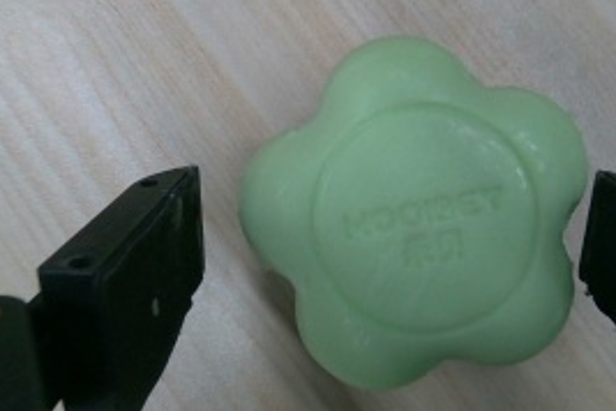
Tell me the width of the green soap in the real world.
A: 2.3 inches
B: 1.3 inches
A
From where this photo was taken, how far away is the green soap?
A: 5.5 inches
B: 3.3 inches
B
